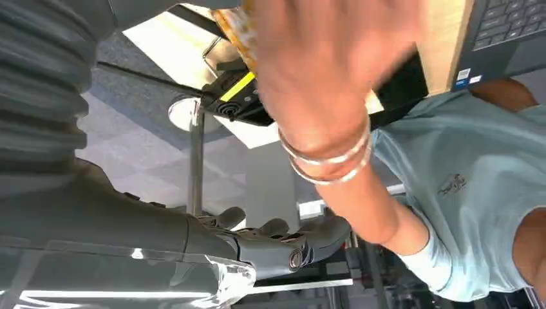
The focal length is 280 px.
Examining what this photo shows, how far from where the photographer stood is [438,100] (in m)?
0.60

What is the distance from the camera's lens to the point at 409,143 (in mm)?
603

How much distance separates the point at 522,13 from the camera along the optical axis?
0.37 metres

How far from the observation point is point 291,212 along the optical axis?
1.06 metres

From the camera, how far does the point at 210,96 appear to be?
40.7cm

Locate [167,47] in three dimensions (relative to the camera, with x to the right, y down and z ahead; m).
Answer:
(-0.148, -0.154, 0.389)

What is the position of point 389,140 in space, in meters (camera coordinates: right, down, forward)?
(0.267, -0.037, 0.641)

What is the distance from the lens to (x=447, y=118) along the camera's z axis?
578 mm

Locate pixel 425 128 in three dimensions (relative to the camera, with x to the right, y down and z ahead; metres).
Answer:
(0.329, -0.061, 0.601)

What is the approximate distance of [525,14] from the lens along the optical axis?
0.37 metres

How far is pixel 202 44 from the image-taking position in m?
0.39

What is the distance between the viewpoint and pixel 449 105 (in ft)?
1.93
